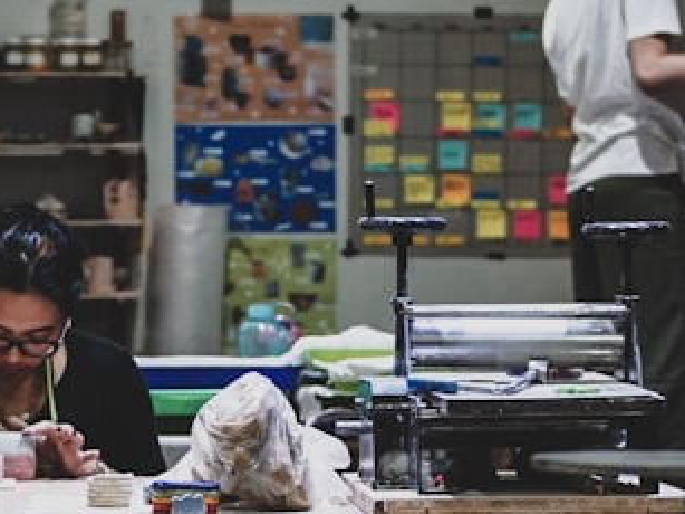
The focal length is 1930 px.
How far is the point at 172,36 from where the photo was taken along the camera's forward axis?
26.3 ft

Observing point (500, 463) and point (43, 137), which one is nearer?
point (500, 463)

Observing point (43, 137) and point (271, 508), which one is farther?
point (43, 137)

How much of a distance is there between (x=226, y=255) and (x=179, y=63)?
0.82 metres

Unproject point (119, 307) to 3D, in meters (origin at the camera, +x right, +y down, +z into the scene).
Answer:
(-0.92, 0.21, 7.93)

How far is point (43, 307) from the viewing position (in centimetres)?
373

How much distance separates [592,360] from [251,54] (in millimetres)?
4863

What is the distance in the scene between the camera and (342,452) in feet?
13.3

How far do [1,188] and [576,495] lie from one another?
5067 mm

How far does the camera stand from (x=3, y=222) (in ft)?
12.3

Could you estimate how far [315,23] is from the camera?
8.06 m

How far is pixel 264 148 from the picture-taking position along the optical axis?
26.4 ft

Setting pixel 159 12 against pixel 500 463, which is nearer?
pixel 500 463

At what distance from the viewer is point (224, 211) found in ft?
25.3

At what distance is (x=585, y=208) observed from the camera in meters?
5.37

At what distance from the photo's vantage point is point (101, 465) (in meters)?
3.77

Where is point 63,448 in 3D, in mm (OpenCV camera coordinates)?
(-530, 363, 3641)

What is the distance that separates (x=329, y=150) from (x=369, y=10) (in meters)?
0.61

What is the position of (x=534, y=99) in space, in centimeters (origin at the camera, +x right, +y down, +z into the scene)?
(79, -65, 812)

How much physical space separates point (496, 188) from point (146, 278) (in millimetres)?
1515

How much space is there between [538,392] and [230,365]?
7.76 ft
